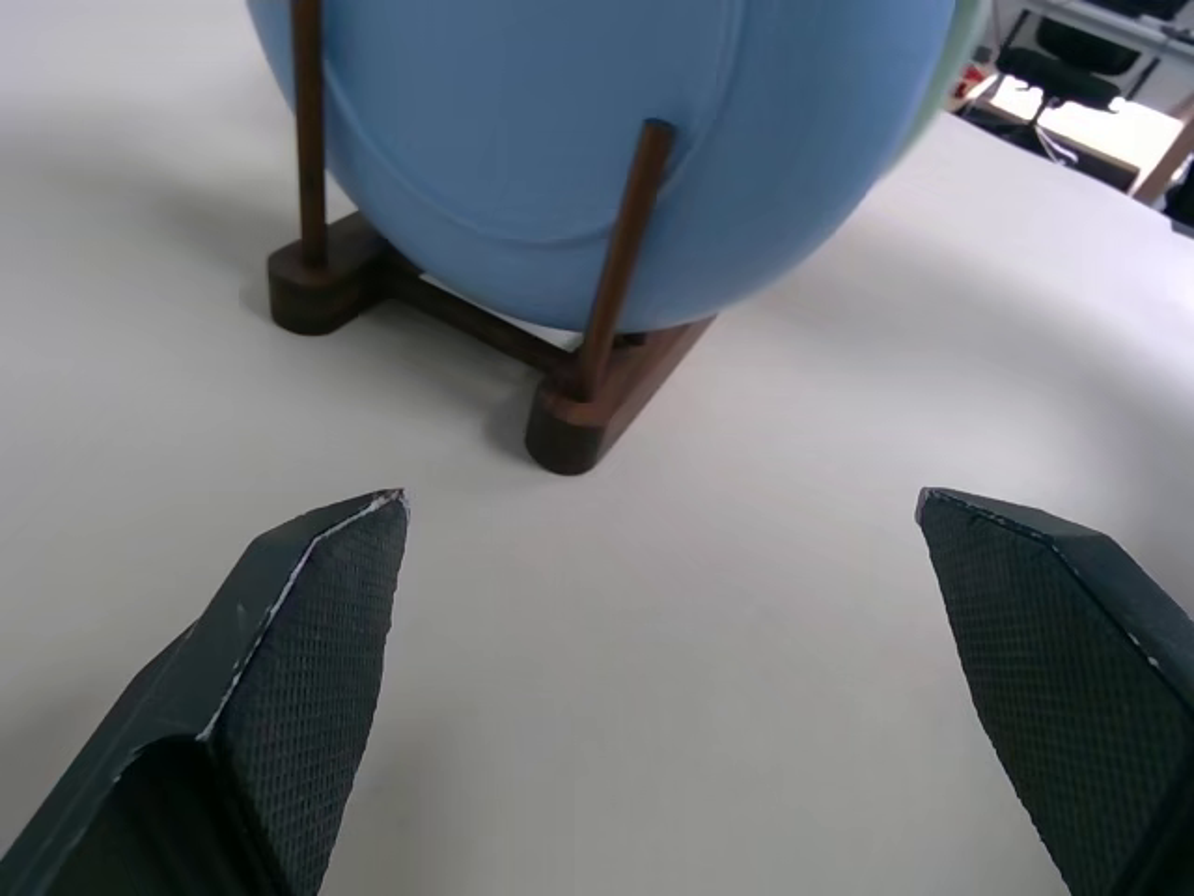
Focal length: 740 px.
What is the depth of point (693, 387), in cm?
23.6
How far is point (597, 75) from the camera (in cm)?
14.8
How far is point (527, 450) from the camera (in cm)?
19.8
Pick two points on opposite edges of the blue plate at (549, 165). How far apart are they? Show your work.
True span ≈ 13.6 cm
Edge pixels: (331, 165), (887, 165)
Span in the image = 887 - 331 = 556 px
